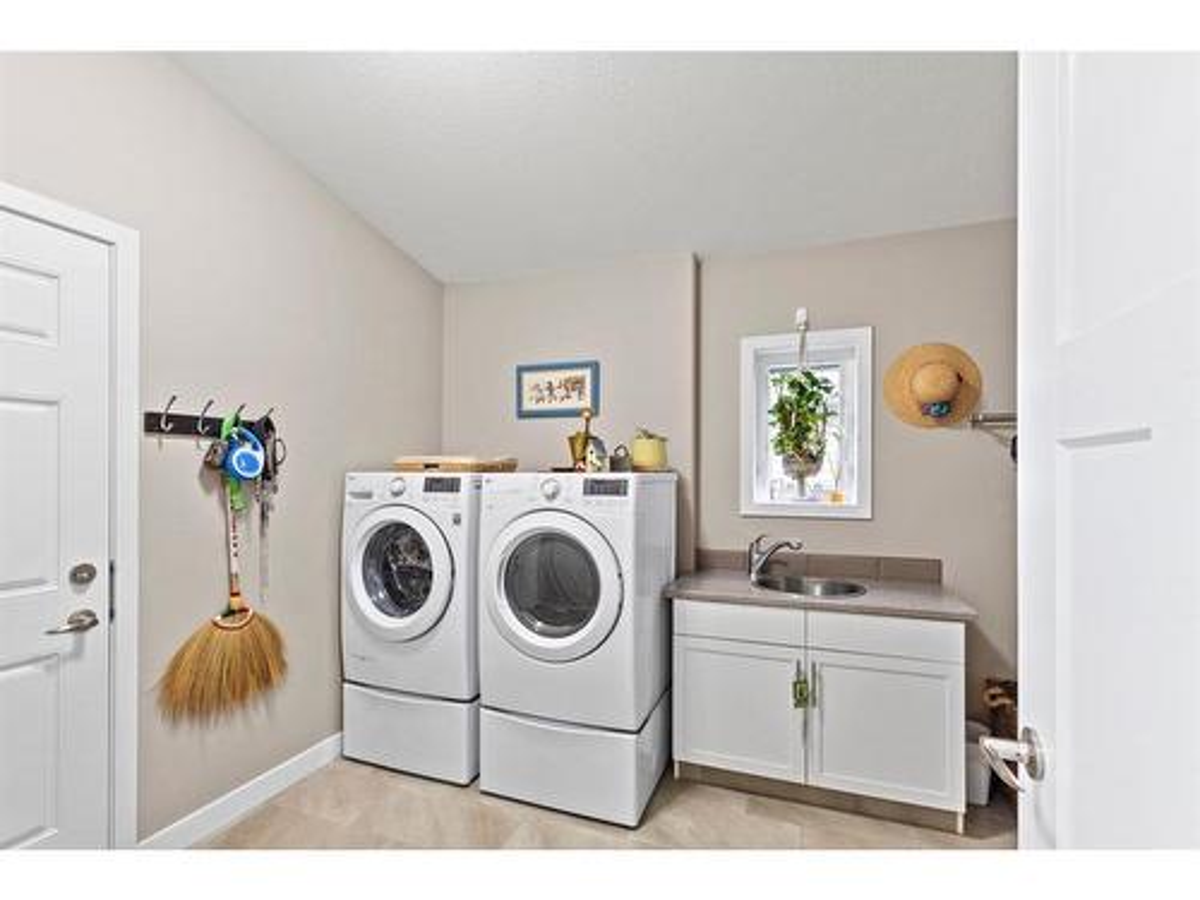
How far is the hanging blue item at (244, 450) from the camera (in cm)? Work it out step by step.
Edge pixels: (243, 426), (243, 481)
Real size ≈ 19.9 cm
Apparent size = 481 - 426 = 55 px
Focal length ≈ 550 px
Distance = focal length × real size / apparent size = 550 × 19.9 / 55 = 199.0 cm
